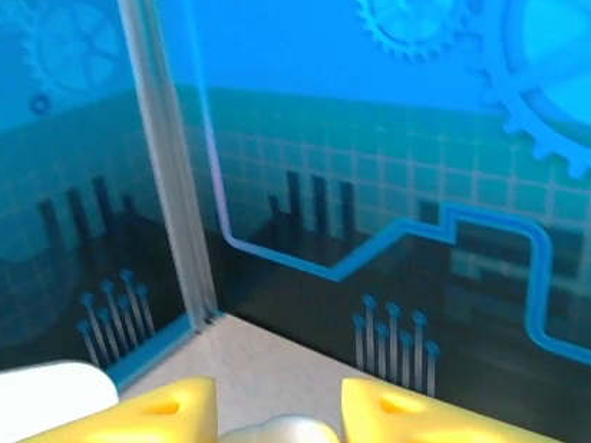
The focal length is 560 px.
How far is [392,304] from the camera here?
0.750m

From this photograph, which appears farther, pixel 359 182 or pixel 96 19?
pixel 96 19

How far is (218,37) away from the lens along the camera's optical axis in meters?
0.741

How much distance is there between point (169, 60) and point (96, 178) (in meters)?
0.204

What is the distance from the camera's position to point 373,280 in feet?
2.466

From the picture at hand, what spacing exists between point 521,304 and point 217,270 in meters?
0.508

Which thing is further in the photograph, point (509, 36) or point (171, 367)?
point (171, 367)

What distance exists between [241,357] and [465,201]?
442mm

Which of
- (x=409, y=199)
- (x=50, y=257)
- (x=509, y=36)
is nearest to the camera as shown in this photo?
(x=509, y=36)

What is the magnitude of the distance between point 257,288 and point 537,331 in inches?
17.06

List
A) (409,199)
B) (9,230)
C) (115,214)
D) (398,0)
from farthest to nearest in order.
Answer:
1. (115,214)
2. (9,230)
3. (409,199)
4. (398,0)

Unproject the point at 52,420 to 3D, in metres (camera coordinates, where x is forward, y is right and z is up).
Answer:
(0.167, -0.073, -0.060)

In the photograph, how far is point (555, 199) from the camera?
1.838 ft

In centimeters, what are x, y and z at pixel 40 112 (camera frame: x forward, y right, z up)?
(71.4, -33.4, 14.3)

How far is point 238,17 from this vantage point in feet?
2.309

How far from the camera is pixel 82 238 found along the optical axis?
0.805m

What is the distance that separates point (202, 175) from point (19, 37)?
32.9 centimetres

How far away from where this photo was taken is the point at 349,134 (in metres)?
0.678

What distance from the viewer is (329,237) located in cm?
77.0

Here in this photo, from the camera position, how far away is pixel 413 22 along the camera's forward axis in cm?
56.9

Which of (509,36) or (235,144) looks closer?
(509,36)

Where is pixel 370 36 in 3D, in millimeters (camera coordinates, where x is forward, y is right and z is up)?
(605, 82, 201)

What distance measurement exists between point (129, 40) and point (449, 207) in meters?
0.502
